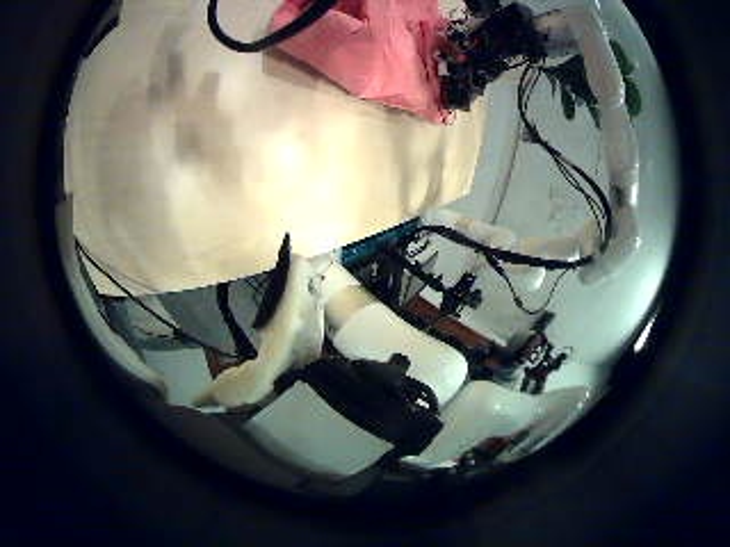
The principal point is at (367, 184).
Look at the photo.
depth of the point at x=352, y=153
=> Roughly 0.26 metres from the viewpoint.
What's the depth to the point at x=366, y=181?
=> 0.29 metres, roughly.
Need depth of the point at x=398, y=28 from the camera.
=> Depth: 0.21 metres.
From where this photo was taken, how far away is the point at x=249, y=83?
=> 0.14 metres or so.
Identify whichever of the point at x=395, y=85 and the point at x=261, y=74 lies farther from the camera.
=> It's the point at x=395, y=85.
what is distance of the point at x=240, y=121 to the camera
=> Roughly 0.15 metres from the viewpoint.
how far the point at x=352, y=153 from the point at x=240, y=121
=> Just about 0.16 metres.
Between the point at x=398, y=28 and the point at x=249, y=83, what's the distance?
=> Just about 0.23 metres.
